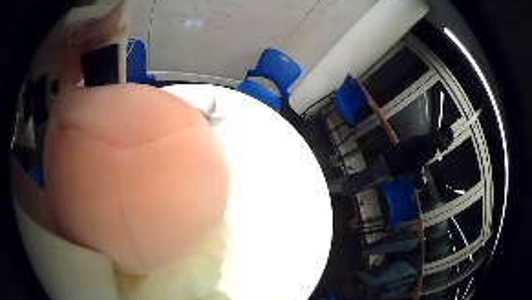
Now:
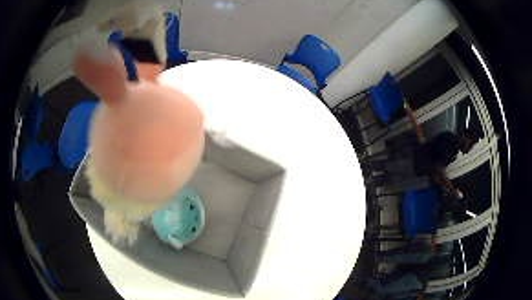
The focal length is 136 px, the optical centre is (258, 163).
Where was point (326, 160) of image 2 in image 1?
[282, 165]
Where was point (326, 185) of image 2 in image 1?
[283, 188]
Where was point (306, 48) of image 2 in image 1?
[267, 61]
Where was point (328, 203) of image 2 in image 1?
[286, 205]
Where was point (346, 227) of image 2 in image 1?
[310, 225]
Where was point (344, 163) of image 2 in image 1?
[302, 166]
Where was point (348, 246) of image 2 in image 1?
[316, 242]
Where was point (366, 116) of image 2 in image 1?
[334, 117]
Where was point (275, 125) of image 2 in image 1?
[229, 139]
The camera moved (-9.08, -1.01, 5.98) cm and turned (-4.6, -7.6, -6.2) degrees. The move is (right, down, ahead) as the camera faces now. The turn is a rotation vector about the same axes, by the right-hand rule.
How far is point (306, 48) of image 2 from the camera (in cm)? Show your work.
Match in image 1: (267, 61)
Lens distortion: too large to triangulate
Estimated depth ≈ 95.6 cm
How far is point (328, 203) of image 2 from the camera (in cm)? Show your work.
Match in image 1: (286, 205)
Lens distortion: too large to triangulate
Estimated depth ≈ 45.3 cm
